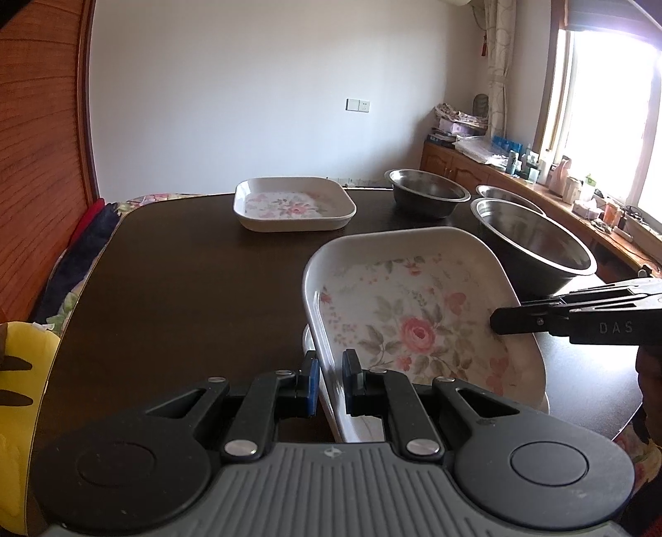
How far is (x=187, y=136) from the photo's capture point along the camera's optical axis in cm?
165.6

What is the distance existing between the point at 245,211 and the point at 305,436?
29.0 cm

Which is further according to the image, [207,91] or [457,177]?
[457,177]

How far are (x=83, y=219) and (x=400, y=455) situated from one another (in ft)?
3.948

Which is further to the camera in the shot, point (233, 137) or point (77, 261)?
point (233, 137)

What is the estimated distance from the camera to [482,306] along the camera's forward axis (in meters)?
0.196

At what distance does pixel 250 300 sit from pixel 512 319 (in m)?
0.192

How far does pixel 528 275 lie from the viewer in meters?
0.269

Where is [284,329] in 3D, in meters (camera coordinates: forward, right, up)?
(0.217, -0.036, -0.031)

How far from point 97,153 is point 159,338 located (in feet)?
7.105

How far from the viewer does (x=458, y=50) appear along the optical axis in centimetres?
166.8

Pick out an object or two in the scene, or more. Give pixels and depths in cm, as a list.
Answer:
- held floral plate (414, 314): 19.0 cm
- dark table (186, 288): 24.2 cm

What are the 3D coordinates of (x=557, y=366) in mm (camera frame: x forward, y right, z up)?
(211, 195, -71)

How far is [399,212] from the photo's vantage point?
0.415m

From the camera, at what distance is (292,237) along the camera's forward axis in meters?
0.326

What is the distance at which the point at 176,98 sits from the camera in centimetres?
147.6

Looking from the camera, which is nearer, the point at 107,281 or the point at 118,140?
the point at 107,281

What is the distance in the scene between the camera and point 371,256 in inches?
7.83
